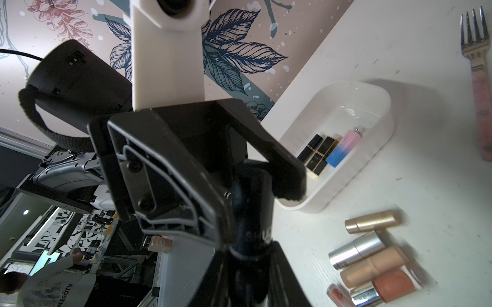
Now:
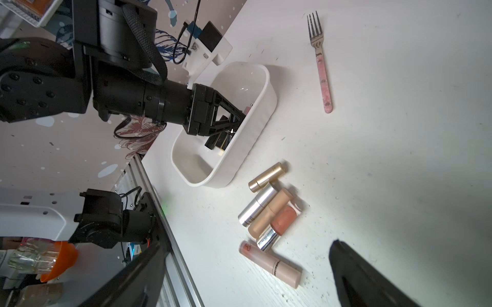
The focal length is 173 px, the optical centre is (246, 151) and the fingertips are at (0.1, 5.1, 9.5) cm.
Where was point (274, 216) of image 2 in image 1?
[378, 274]
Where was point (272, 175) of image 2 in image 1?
[379, 223]
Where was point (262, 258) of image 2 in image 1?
out of view
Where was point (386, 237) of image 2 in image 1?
out of view
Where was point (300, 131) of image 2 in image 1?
[429, 175]
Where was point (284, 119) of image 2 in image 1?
[403, 152]
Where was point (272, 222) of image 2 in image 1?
[374, 281]
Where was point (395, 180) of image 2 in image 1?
out of view
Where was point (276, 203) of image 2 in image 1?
[382, 260]
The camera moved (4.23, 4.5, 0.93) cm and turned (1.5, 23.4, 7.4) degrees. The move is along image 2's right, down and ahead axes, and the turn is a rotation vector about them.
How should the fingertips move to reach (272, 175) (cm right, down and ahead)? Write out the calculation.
Same point in image 1: (379, 223)
Lens distortion: small, but non-square pixels can throw off triangulation
Depth ~ 27.5 cm
Right of the camera ~ 4.0 cm
Down from the camera ~ 3.5 cm
Offset = (right, down, depth) - fingertips = (4.0, 3.5, 27.5) - (0.1, 5.1, 9.5) = (3.9, -1.6, 18.0) cm
Between the fingers? no
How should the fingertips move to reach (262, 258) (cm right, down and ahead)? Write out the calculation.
Same point in image 1: out of view, so can't triangulate
Depth ~ 23.6 cm
Right of the camera ~ 2.1 cm
Down from the camera ~ 13.5 cm
Offset = (right, down, depth) - fingertips = (2.1, 13.5, 23.6) - (0.1, 5.1, 9.5) = (2.0, 8.4, 14.1) cm
Between the fingers? no
